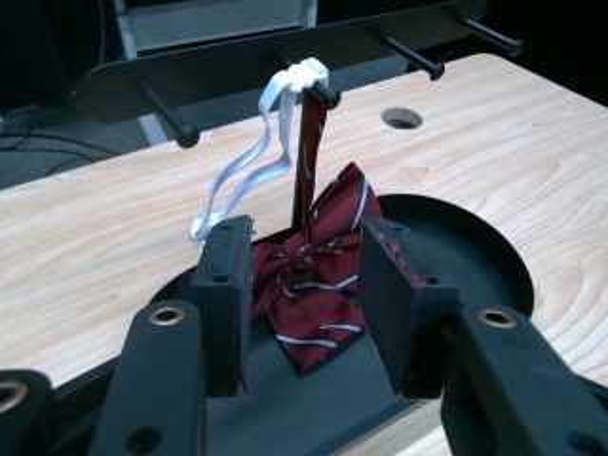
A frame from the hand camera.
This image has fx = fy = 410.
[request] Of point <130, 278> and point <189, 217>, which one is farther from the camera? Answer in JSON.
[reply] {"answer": "point <189, 217>"}
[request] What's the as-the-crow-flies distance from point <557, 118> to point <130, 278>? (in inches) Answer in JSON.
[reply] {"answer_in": 20.9}
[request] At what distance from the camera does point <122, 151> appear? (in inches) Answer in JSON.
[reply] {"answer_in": 56.9}
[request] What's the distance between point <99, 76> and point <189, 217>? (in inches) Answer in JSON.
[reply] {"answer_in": 9.2}
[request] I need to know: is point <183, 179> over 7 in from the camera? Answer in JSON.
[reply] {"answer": true}
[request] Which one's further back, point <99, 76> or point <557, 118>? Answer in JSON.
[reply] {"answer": "point <557, 118>"}
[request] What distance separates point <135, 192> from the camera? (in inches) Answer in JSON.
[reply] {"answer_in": 15.4}
